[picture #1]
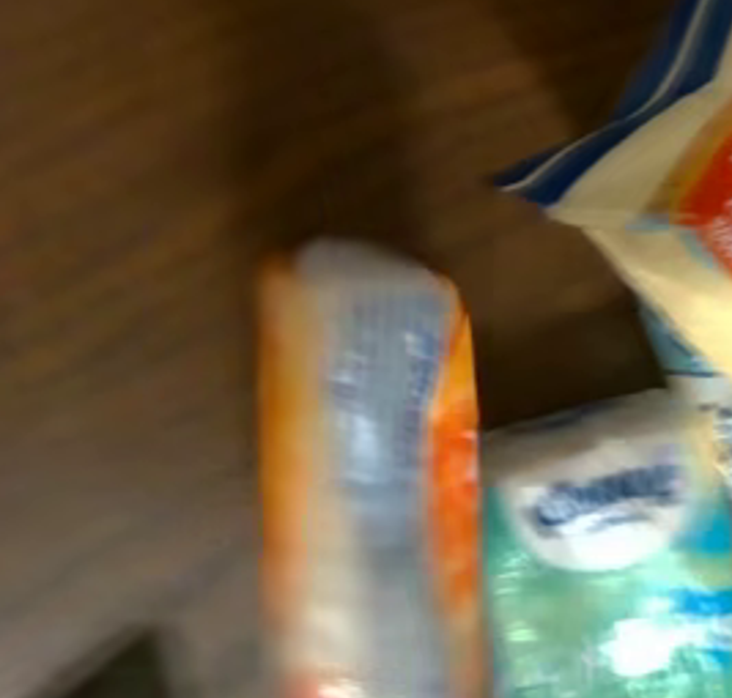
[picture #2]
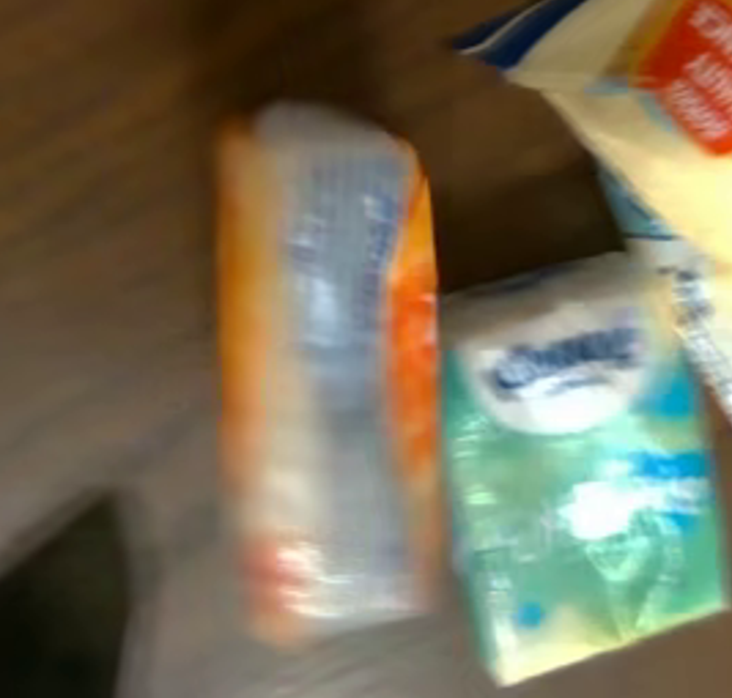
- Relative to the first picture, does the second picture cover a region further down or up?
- down
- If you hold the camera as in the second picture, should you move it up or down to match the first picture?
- up
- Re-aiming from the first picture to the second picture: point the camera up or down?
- down
